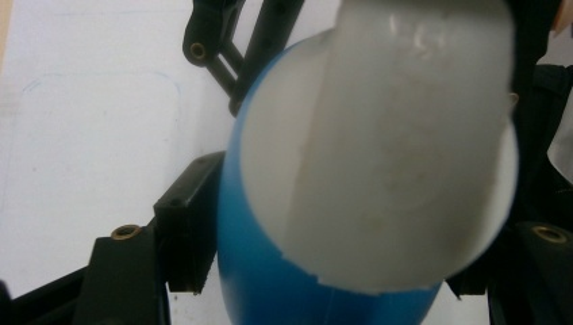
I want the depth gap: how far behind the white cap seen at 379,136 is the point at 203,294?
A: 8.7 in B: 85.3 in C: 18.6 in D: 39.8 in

A

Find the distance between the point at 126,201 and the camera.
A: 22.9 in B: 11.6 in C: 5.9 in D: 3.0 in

B

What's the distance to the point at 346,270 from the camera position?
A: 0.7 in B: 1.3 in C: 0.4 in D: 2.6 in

D

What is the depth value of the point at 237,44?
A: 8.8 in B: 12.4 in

B

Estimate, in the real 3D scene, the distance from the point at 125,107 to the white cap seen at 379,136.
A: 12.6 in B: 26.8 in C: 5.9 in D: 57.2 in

A

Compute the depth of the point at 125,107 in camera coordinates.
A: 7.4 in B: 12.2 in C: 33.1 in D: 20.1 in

B

